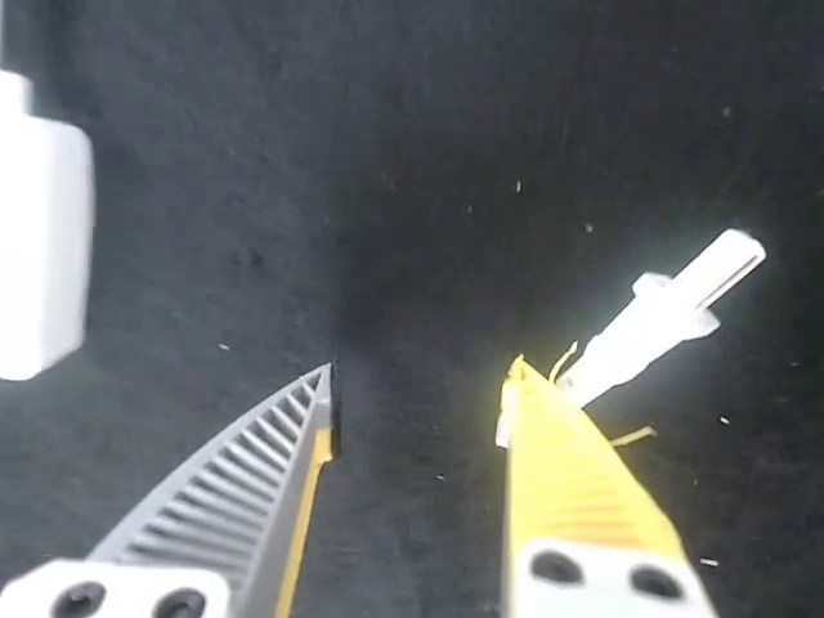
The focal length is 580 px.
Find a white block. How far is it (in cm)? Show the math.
Position in the image: (39, 245)
Edges: (47, 119), (47, 368)
Span in pixels = 368 - 119 = 249 px
Physical span ≈ 5.1 cm
Depth = focal length * physical span / span in pixels = 580 * 5.1 / 249 = 11.9 cm
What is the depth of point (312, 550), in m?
0.146
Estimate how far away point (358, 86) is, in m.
0.116
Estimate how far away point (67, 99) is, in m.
0.120
